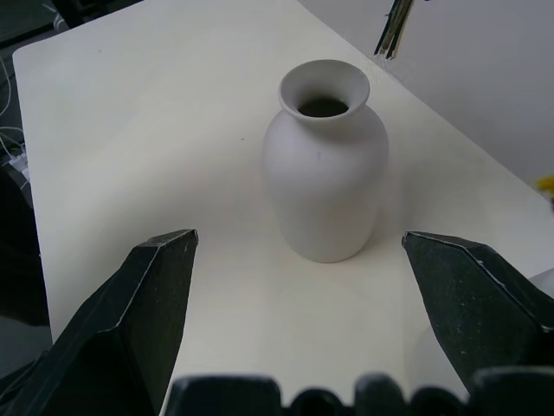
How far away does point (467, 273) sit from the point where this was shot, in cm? The depth is 7 cm.
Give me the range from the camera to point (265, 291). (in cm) Looks like 27 cm.
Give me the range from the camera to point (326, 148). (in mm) Point (326, 148) sits about 186 mm away.
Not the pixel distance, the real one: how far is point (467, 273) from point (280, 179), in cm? It comes to 15 cm.
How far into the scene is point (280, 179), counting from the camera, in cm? 21 cm.
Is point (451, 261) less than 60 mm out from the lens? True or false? false
